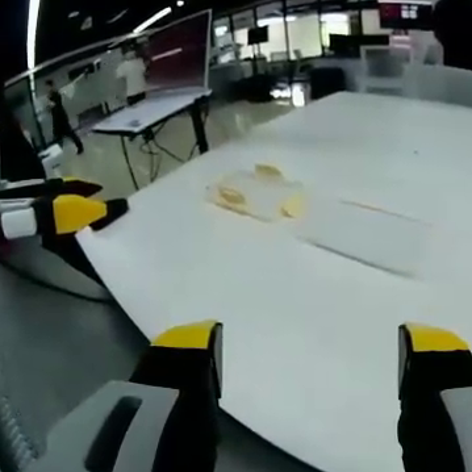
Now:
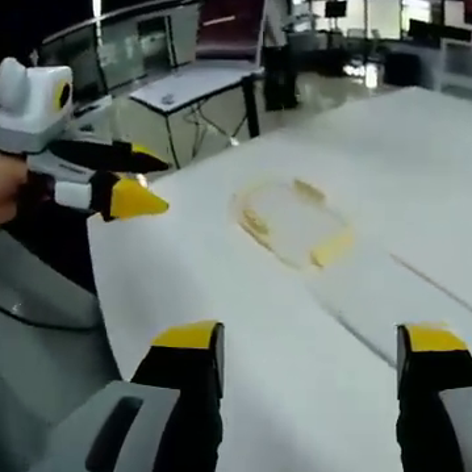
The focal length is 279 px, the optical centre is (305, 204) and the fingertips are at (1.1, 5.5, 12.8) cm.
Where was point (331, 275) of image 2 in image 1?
[304, 221]
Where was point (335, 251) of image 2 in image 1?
[302, 205]
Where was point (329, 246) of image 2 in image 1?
[295, 202]
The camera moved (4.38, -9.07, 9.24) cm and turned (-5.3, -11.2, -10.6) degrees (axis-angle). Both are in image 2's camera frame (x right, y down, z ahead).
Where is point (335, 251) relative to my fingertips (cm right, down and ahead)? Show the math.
Same point in image 1: (302, 205)
Lens distortion: small
Without the rotation = (302, 205) rotated by (5.3, 11.2, 10.6) degrees = (359, 184)
Parallax in y = 184 - 251 = -67 px
Pixels from centre = 184 - 204 = -20 px
Depth = (focal length * move down - pixels from centre * move ahead) / parallax = (279 * (-9.07) - (-20) * 9.24) / (-67) = (-2530.53 - (-184.8)) / (-67) = -2345.73 / (-67) = 35.0 cm
Right of the camera = (x - centre x) * depth / focal length = (335 - 305) * 35.0 / 279 = 3.8 cm
Down from the camera = (y - centre y) * depth / focal length = (251 - 204) * 35.0 / 279 = 5.9 cm
From the fingertips = (right, down, depth) - fingertips = (3.8, 5.9, 35.0) - (1.1, 5.5, 12.8) = (2.7, 0.4, 22.2) cm
Between the fingers? no
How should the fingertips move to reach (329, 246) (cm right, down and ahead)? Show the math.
Same point in image 1: (295, 202)
Lens distortion: small
Without the rotation = (295, 202) rotated by (5.3, 11.2, 10.6) degrees = (353, 179)
Parallax in y = 179 - 246 = -67 px
Pixels from centre = 179 - 204 = -25 px
Depth = (focal length * move down - pixels from centre * move ahead) / parallax = (279 * (-9.07) - (-25) * 9.24) / (-67) = (-2530.53 - (-231)) / (-67) = -2299.53 / (-67) = 34.3 cm
Right of the camera = (x - centre x) * depth / focal length = (329 - 305) * 34.3 / 279 = 3.0 cm
Down from the camera = (y - centre y) * depth / focal length = (246 - 204) * 34.3 / 279 = 5.2 cm
From the fingertips = (right, down, depth) - fingertips = (3.0, 5.2, 34.3) - (1.1, 5.5, 12.8) = (1.9, -0.3, 21.5) cm
Between the fingers? no
